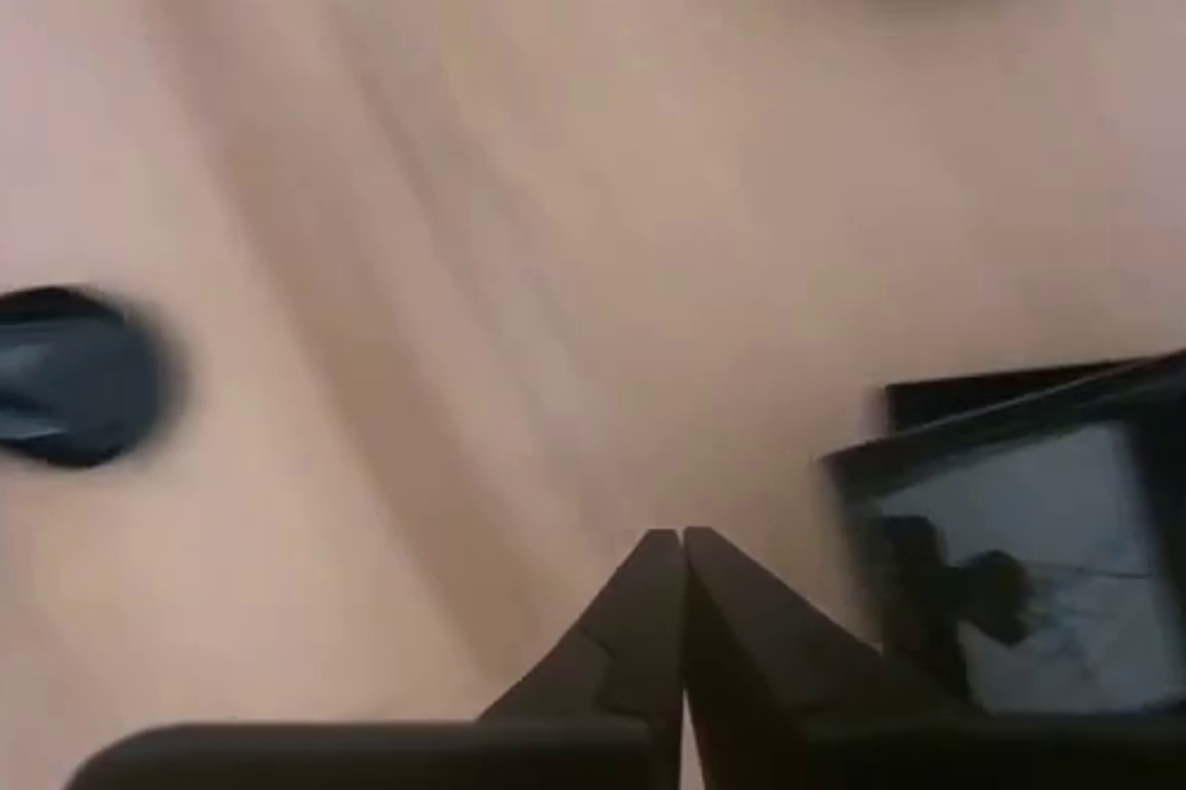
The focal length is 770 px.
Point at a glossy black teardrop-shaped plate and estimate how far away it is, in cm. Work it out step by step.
Pixel: (29, 373)
Edge pixels: (15, 292), (15, 454)
Apparent size = 454 - 292 = 162 px
Actual size ≈ 4.5 cm
Depth = focal length × actual size / apparent size = 770 × 4.5 / 162 = 21.4 cm
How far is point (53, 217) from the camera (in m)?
0.22
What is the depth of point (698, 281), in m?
0.16
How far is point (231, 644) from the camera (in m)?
0.21
